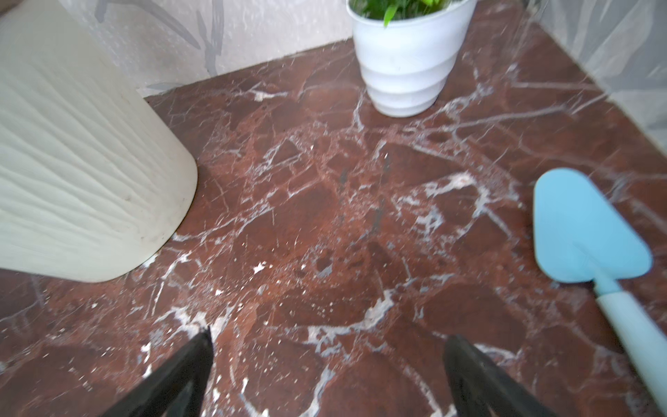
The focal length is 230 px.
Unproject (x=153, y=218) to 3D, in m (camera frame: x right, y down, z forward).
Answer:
(-0.203, 0.009, 0.278)

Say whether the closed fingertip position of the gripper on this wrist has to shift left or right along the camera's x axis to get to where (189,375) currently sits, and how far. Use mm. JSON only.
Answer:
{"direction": "left", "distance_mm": 44}

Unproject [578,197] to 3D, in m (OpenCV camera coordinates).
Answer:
(0.217, -0.010, 0.200)

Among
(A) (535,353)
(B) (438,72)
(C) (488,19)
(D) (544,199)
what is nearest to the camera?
(A) (535,353)

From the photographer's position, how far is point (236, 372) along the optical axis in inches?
8.51

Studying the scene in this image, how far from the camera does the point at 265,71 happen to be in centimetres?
44.7

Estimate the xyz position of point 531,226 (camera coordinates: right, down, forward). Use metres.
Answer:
(0.190, 0.014, 0.215)

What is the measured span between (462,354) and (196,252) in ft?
0.959

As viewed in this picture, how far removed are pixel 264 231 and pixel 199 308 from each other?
0.102 metres

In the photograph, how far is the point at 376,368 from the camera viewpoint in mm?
193

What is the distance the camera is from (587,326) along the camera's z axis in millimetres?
174

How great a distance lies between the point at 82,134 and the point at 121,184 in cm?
5.1

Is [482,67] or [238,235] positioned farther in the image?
[482,67]

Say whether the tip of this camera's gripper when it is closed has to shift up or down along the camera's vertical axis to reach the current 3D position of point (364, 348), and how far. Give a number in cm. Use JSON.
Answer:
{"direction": "down", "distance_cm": 6.1}

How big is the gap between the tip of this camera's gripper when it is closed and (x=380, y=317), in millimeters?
132

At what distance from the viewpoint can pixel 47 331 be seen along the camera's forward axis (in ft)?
0.939

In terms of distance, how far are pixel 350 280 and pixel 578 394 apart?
17.3 centimetres

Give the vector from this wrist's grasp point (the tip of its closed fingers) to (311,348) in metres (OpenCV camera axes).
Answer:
(-0.011, 0.065, 0.116)

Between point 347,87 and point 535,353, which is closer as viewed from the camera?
point 535,353

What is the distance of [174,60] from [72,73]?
356mm

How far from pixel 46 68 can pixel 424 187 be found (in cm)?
34.2

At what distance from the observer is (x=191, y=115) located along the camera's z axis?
43.6 centimetres

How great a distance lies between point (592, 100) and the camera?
260mm

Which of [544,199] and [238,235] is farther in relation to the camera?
[238,235]

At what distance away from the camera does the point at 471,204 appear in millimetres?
237

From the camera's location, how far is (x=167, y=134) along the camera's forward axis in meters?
0.311

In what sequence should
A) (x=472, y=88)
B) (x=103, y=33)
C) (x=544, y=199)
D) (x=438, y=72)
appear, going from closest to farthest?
(x=544, y=199) → (x=438, y=72) → (x=472, y=88) → (x=103, y=33)
